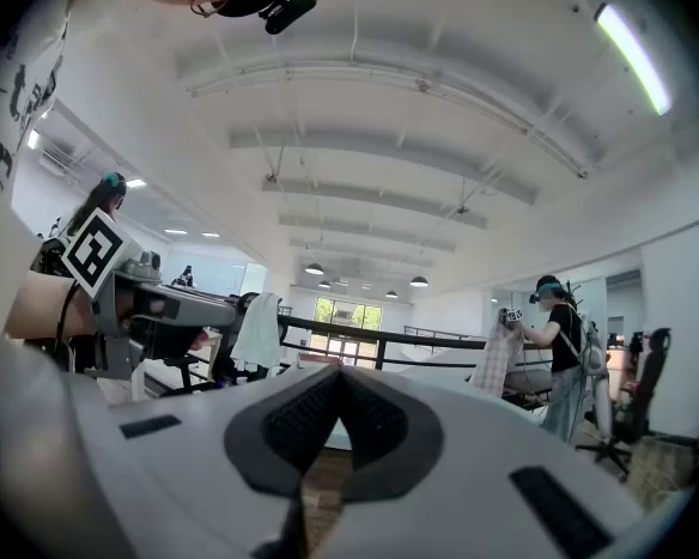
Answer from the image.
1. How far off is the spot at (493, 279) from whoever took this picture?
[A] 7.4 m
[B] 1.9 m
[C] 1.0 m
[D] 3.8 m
[D] 3.8 m
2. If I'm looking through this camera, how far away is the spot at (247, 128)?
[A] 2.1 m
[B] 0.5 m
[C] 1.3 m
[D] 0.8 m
[A] 2.1 m
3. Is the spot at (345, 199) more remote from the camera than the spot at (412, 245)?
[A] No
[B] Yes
[A] No
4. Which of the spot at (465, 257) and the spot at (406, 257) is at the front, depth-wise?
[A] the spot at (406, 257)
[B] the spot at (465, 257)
[B] the spot at (465, 257)
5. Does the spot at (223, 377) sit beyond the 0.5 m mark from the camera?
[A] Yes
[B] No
[A] Yes
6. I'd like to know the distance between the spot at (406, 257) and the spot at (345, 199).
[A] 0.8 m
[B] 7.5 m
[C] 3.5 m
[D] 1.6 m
[C] 3.5 m
